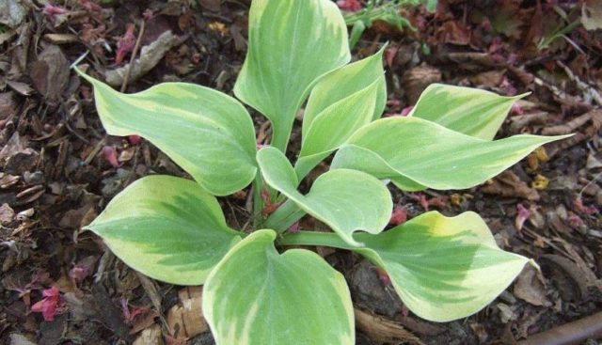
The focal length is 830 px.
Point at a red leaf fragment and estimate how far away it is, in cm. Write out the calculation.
Pixel: (125, 44)
Edges: (117, 64), (133, 23)
Span in the image = √((133 − 117)² + (64 − 23)²) = 44 px
Real span ≈ 3.2 cm
Distance from the camera = focal length × real span / span in the image = 830 × 3.2 / 44 = 60.4 cm
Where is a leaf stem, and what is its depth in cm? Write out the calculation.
Pixel: (314, 240)
Edges: (280, 238), (356, 248)
Span in the image = √((356 − 280)² + (248 − 238)²) = 77 px
Real span ≈ 5.0 cm
Distance from the camera = focal length × real span / span in the image = 830 × 5.0 / 77 = 53.9 cm
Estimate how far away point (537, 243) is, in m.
0.614
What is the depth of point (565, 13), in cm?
72.2
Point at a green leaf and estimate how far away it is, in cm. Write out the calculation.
Pixel: (431, 154)
Edges: (337, 152), (568, 135)
Span in the image = √((568 − 337)² + (152 − 135)²) = 232 px
Real span ≈ 13.6 cm
Distance from the camera = focal length × real span / span in the image = 830 × 13.6 / 232 = 48.7 cm
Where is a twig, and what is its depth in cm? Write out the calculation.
Pixel: (133, 56)
Edges: (121, 91), (144, 20)
Span in the image = √((144 − 121)² + (91 − 20)²) = 75 px
Real span ≈ 5.5 cm
Distance from the camera = focal length × real span / span in the image = 830 × 5.5 / 75 = 60.9 cm
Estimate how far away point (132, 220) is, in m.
0.479
